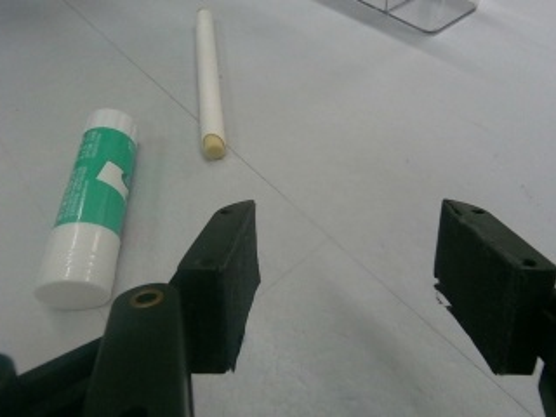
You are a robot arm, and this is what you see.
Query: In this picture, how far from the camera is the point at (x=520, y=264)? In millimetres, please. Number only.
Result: 65
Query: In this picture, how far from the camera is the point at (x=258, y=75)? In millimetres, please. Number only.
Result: 245
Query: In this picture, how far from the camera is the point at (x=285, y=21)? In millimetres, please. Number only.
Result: 281
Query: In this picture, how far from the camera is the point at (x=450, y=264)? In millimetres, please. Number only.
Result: 88
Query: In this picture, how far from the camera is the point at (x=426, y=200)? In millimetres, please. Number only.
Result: 174
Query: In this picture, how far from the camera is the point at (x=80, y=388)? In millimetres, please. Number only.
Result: 64
